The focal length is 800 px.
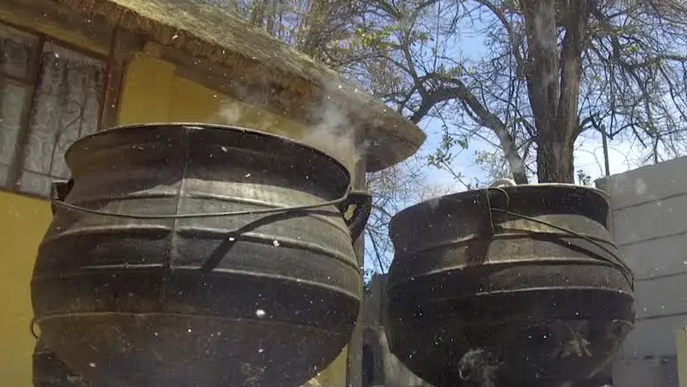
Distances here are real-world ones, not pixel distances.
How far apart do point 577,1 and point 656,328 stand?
4.21 m

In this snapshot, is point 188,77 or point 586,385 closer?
point 586,385

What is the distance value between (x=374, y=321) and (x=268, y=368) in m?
8.00

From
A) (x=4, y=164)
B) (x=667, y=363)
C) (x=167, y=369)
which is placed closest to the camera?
(x=167, y=369)

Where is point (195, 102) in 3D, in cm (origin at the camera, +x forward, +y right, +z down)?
(673, -121, -75)

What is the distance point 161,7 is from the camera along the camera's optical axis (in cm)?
619

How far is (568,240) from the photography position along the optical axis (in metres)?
3.71

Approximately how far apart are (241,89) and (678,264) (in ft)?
19.7

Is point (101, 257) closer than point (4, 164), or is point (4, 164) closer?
point (101, 257)

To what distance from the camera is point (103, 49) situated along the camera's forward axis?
6.14 metres

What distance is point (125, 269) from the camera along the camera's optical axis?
269 cm

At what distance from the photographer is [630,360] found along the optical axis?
31.1 feet

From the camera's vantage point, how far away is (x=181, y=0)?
6.95 m

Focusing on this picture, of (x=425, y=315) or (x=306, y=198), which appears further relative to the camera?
(x=425, y=315)

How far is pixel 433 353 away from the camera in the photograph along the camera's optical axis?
3.89 meters

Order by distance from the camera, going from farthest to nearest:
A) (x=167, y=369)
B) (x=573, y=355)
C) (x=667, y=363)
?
(x=667, y=363), (x=573, y=355), (x=167, y=369)

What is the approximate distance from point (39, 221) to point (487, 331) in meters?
3.40

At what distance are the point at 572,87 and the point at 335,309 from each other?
6.09m

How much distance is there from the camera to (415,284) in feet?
13.0

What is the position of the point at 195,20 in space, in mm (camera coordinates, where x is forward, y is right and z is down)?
(6359, -1149, -1351)

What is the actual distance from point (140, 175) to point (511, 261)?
1.71m

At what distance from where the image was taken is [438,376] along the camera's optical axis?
3.98 m

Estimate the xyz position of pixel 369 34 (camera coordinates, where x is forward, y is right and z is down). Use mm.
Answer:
(10824, 362, -2159)
